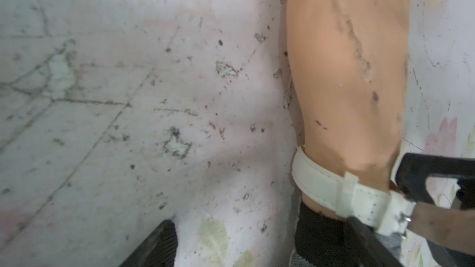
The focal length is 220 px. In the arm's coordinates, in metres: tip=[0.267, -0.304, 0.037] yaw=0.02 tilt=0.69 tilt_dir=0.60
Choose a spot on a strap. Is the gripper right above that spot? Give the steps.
Strap: at (383, 209)
Where the gripper would land: (236, 208)
Offset right in the picture ≈ 0.049 m
Offset up in the picture ≈ 0.006 m
Picture right, in the arm's axes = (cos(yaw), sin(yaw)) = (cos(0.02), sin(0.02)) = (1.000, 0.020)
Picture up, in the arm's axes = (-sin(yaw), cos(yaw)) = (-0.020, 1.000)
Move = offset right · picture right + offset up · picture up = 0.049 · (1.000, 0.020) + 0.006 · (-0.020, 1.000) = (0.049, 0.007) m
New position = tip + move = (0.267, -0.304) + (0.049, 0.007) = (0.316, -0.297) m
Length of the move = √(0.049² + 0.007²) = 0.049 m
Lined up (within 0.02 m)? 0.049 ≥ 0.02, so no
